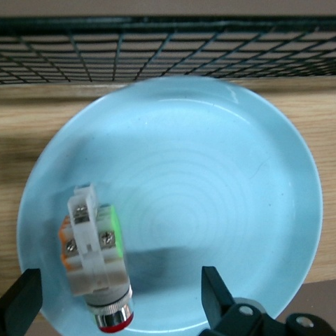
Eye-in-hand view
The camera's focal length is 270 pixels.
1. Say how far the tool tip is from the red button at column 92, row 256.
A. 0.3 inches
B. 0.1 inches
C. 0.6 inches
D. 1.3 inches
D
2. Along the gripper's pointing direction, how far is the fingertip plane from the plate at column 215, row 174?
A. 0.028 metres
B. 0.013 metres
B
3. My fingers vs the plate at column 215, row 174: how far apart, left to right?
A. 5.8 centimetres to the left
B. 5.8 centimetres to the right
B
